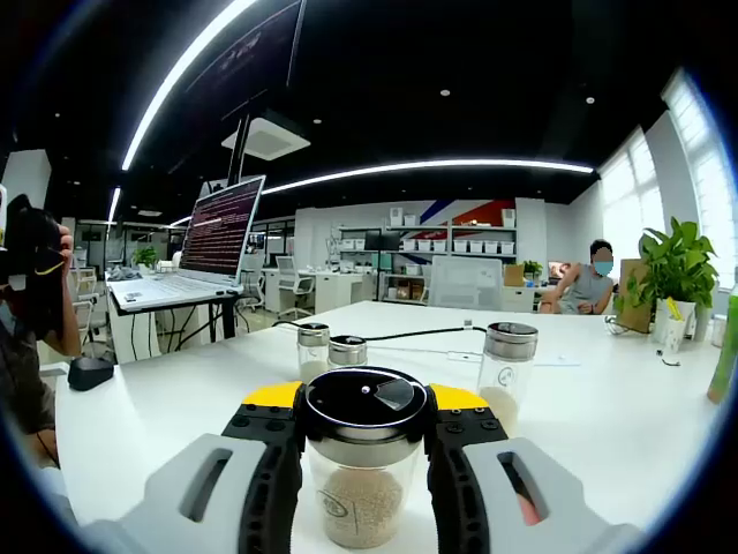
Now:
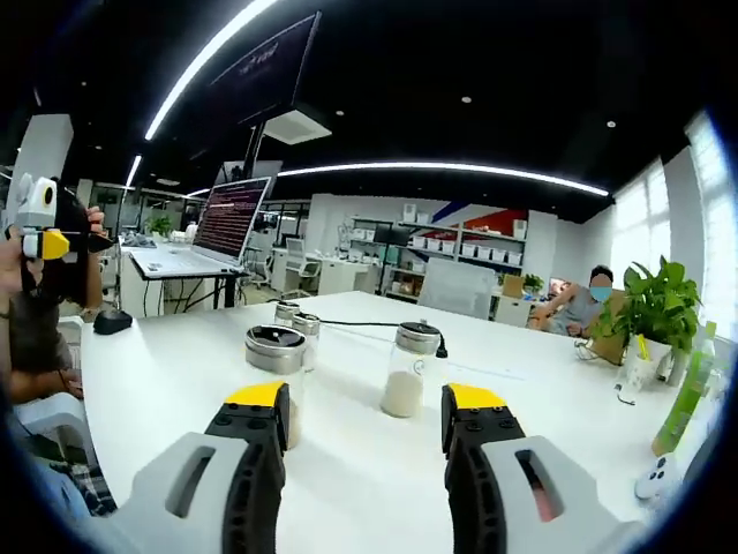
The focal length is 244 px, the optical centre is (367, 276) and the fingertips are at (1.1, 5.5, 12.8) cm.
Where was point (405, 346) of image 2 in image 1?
[499, 354]
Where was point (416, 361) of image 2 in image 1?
[502, 370]
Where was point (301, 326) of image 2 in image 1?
[343, 353]
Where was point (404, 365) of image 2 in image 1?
[491, 377]
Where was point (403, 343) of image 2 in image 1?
[497, 350]
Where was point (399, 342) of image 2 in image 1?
[491, 349]
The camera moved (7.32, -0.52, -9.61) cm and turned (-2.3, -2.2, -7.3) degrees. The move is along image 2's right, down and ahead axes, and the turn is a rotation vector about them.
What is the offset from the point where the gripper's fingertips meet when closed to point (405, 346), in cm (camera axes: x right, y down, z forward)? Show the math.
In image 1: (499, 354)
Lens distortion: too large to triangulate
Depth ≈ 28.0 cm
Right of the camera ≈ 4.6 cm
Down from the camera ≈ 8.4 cm
Offset = (right, down, depth) - fingertips = (4.6, 8.4, 28.0) - (1.1, 5.5, 12.8) = (3.5, 2.9, 15.2) cm
Between the fingers? no
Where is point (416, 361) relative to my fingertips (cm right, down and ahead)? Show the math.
In image 1: (502, 370)
Lens distortion: too large to triangulate
Depth ≈ 27.7 cm
Right of the camera ≈ 6.0 cm
Down from the camera ≈ 10.3 cm
Offset = (right, down, depth) - fingertips = (6.0, 10.3, 27.7) - (1.1, 5.5, 12.8) = (4.9, 4.8, 14.9) cm
Between the fingers? no
